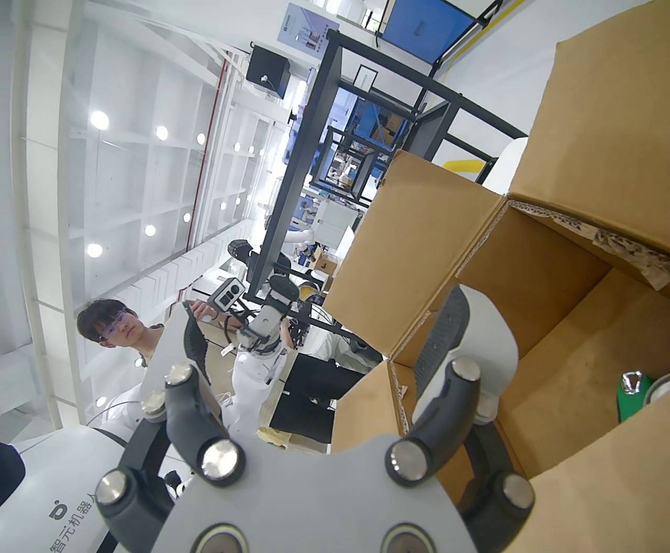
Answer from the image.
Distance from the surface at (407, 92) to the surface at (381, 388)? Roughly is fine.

409 cm

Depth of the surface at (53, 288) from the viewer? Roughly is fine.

323 cm

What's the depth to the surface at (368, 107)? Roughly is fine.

300 cm

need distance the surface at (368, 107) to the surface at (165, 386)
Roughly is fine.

366 cm

